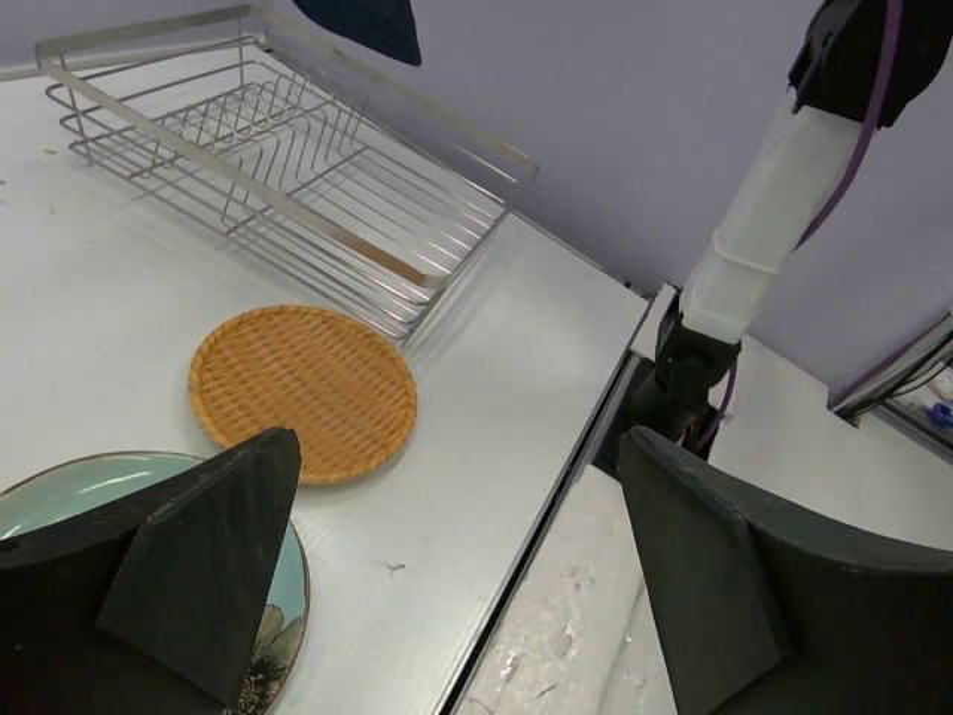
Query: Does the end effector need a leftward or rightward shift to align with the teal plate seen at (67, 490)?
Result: left
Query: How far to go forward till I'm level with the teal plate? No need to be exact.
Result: 8 cm
